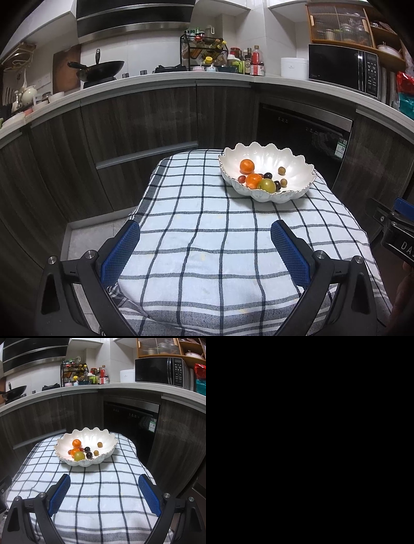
Query: I want to know how far the white pot at (294, 67) is from the camera. Tell me briefly.
Result: Roughly 29.1 inches from the viewpoint.
Query: I want to know how far the white scalloped bowl at (292, 157) is from the camera. Tell me briefly.
Result: Approximately 18.7 inches.
Query: Give the depth of pixel (305, 181) relative to the camera. Tell me briefly.
Result: 15.1 inches from the camera.
